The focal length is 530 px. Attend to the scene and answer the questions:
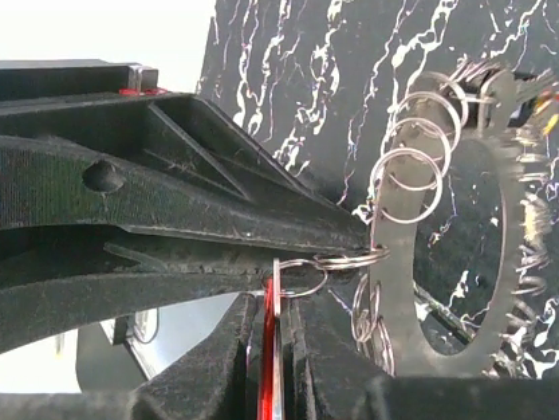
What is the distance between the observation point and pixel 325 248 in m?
0.157

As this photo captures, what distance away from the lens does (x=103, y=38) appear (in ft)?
2.415

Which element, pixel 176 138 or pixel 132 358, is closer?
pixel 176 138

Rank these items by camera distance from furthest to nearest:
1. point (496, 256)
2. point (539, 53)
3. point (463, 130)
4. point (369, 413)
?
point (496, 256)
point (539, 53)
point (463, 130)
point (369, 413)

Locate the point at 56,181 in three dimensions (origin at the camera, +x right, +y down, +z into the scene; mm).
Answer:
(-53, -7, 126)

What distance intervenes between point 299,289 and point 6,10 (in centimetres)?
66.4

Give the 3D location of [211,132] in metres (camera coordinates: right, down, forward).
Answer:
(-0.024, -0.027, 0.184)

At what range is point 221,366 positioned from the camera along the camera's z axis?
3.45 inches

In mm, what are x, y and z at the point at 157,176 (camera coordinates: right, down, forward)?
(-32, -9, 138)

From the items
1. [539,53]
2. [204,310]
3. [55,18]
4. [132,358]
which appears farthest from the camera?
[132,358]

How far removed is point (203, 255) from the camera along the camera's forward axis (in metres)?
0.153

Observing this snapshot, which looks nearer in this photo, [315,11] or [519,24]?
[519,24]

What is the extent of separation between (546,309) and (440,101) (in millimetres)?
290

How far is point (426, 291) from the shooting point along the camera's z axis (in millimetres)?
496

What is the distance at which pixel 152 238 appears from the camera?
152mm

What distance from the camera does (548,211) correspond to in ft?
1.300

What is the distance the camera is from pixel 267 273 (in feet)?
0.509

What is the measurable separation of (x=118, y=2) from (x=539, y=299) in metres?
0.630

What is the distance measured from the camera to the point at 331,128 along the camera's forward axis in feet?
1.898

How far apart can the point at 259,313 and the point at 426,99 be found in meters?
0.108

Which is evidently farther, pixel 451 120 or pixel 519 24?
pixel 519 24

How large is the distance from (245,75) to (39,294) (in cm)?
59.7

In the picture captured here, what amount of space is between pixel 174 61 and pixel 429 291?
0.529 metres
